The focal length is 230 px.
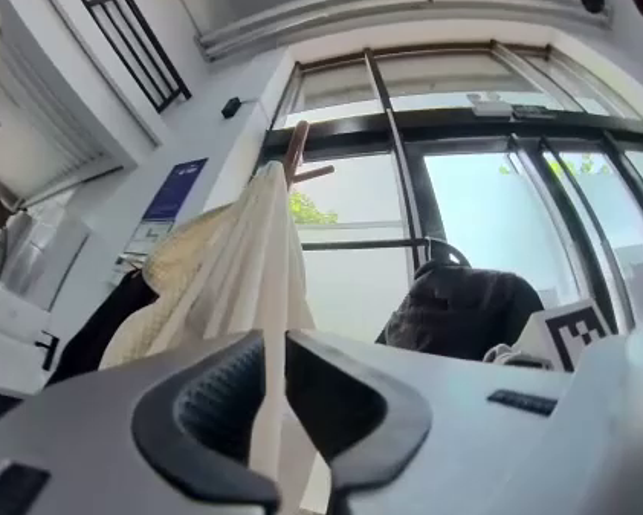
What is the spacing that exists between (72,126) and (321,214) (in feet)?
8.896

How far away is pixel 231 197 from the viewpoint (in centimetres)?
119.8

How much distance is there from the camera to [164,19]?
1474 millimetres

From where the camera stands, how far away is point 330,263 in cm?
114.0

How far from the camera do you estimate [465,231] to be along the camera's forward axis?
3.489 ft

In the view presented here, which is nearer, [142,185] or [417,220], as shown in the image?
[417,220]

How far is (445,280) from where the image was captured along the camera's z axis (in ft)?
1.597

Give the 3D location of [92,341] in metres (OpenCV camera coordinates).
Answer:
(-0.493, 0.215, 0.357)

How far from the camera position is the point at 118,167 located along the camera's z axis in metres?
1.571

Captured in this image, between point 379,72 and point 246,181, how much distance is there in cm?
175.1

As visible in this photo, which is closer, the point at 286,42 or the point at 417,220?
the point at 417,220

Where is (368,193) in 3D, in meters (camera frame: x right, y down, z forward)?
(0.283, -0.366, 1.323)

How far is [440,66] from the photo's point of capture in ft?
7.568

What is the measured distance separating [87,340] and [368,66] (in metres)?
2.976

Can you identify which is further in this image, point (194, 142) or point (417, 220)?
point (194, 142)

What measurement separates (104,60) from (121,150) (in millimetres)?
759

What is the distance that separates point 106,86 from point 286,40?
7.975 ft

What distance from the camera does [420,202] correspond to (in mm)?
1126

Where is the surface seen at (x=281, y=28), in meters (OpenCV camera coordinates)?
(-0.372, -2.972, 2.117)

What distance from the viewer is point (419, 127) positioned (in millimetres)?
1341

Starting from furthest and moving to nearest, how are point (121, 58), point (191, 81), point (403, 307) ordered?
point (191, 81) > point (121, 58) > point (403, 307)

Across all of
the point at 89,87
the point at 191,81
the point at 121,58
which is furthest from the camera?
the point at 191,81

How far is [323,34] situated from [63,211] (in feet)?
11.270
